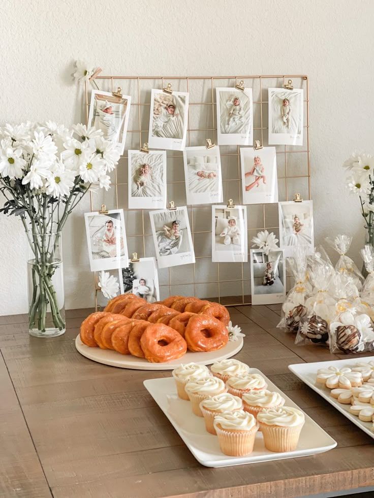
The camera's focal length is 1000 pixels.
### is the cupcake located at x=281, y=428 over 0.046 m wide
Write 1 for yes and 0 for no.
1

### the clear glass cylinder vase located at x=45, y=286 vs the polaroid photo located at x=110, y=115, which is bigger irl
clear glass cylinder vase

### In the real world, how wide is the clear glass cylinder vase located at x=45, y=286, in metres?
0.08

### Before I go further, how long is the round white platter located at x=148, y=366, in metres?
0.33

### Edge to edge, how wide is the glazed donut located at x=162, y=343, in metres?
0.10

### Do you know how wide the white serving tray located at x=210, y=441 is, in metres?
0.18

### How wide is the polaroid photo located at x=110, y=115, for grasping purposes, in metres?
0.11

